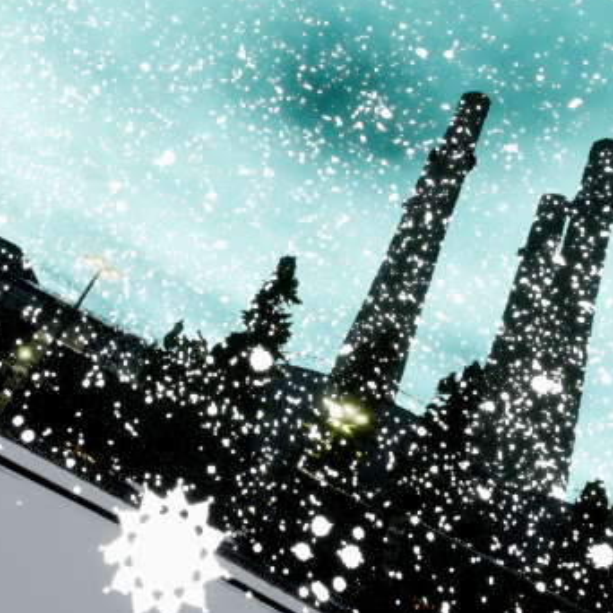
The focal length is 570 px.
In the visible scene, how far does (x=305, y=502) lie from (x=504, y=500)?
25.1 meters

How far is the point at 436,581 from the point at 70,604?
76.5 feet

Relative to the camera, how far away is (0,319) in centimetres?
2479

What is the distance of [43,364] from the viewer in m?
26.3

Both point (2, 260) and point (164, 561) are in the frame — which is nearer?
point (164, 561)

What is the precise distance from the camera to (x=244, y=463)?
30.6m

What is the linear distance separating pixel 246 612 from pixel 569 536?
34.4 m

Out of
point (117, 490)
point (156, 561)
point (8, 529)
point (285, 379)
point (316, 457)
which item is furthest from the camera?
point (285, 379)

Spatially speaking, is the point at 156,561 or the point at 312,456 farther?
the point at 312,456

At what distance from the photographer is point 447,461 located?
128 feet

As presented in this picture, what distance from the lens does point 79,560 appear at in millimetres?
9036

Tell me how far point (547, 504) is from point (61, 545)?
46420 millimetres

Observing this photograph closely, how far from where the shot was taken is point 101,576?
349 inches

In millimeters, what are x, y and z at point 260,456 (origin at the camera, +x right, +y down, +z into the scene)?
(-3541, 10002, 41463)

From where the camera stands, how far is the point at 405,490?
129 ft

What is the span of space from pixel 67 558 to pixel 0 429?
15.5 m

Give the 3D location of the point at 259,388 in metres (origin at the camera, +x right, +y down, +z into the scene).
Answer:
(-3.83, 5.69, 43.22)

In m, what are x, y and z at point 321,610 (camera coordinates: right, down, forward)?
(0.29, 12.28, 26.25)

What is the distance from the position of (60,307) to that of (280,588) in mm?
21471

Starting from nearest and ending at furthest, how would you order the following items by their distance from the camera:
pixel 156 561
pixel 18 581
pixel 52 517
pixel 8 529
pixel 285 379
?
1. pixel 156 561
2. pixel 18 581
3. pixel 8 529
4. pixel 52 517
5. pixel 285 379

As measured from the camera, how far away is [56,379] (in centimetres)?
2653

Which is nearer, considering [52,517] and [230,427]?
[52,517]

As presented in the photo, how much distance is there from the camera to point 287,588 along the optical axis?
25.0 m
